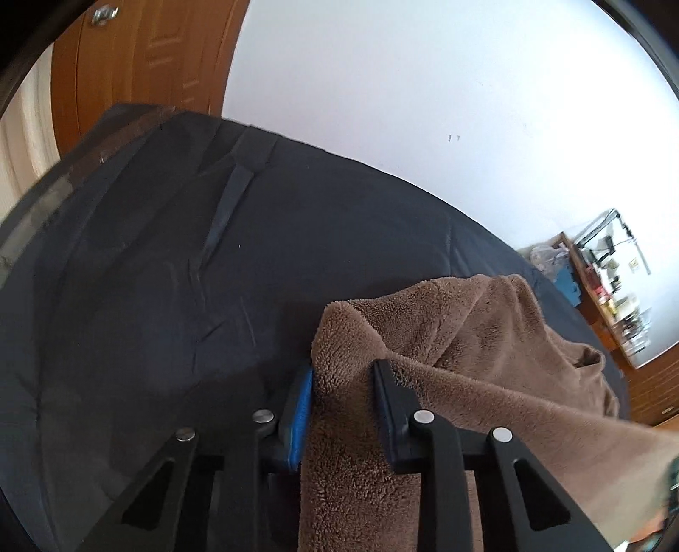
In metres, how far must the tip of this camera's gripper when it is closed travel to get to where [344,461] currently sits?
0.050

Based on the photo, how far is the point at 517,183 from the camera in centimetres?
110.2

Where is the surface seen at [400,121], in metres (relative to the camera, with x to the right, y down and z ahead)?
(0.295, -0.837, 1.082)

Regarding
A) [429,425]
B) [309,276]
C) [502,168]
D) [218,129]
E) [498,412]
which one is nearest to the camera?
[429,425]

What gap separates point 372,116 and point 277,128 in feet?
1.742

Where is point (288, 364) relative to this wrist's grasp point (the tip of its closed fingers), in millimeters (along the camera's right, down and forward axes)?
(-33, 11, 32)

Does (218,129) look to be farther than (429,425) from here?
Yes

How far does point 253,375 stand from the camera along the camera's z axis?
0.151m

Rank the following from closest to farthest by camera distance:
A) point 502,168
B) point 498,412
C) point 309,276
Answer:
point 498,412
point 309,276
point 502,168

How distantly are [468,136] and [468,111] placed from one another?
135mm

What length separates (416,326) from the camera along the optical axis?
0.544 ft

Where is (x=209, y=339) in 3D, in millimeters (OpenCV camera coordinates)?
(-82, 29, 150)

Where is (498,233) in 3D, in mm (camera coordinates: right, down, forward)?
(945, -355, 1368)

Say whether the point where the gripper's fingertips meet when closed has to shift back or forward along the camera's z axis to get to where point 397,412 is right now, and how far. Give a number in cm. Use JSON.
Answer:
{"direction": "back", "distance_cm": 5.0}

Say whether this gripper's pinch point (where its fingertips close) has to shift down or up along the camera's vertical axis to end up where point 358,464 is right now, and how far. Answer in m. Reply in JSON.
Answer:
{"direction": "down", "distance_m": 0.038}

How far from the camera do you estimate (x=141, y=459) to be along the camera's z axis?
96 mm

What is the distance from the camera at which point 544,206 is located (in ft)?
3.660

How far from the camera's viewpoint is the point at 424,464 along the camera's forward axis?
0.206 feet

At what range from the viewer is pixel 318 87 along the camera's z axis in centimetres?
102.9

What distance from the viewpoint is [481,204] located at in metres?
1.272

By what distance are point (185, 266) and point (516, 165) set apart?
148.1 cm

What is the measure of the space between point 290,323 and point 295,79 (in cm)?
139.0

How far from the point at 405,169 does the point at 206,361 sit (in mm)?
1389

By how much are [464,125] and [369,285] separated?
1253mm

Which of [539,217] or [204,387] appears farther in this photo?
[539,217]

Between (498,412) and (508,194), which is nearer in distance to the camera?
(498,412)

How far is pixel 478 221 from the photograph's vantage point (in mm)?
1358
